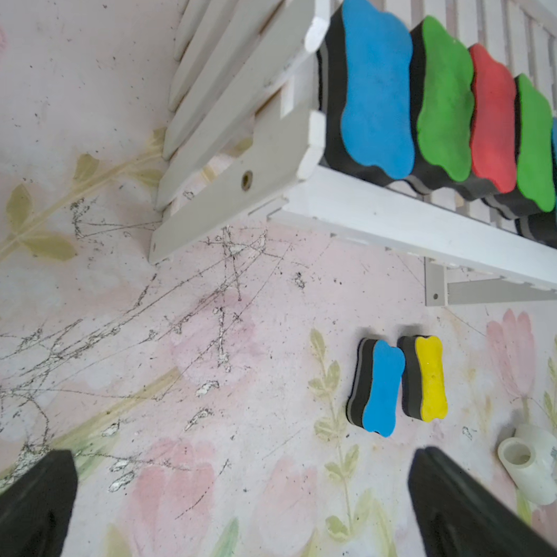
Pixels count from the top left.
The blue-topped felt eraser near (367, 42), relative to the gripper: left side or right side?
The answer is right.
End effector frame, image vertical: up or down toward the blue-topped felt eraser near (367, 42)?
Head up to aim at the blue-topped felt eraser near (367, 42).
Would a 2 in advance of the TCP along its approach vector fall short of the blue-topped felt eraser near (367, 42)?
Yep.
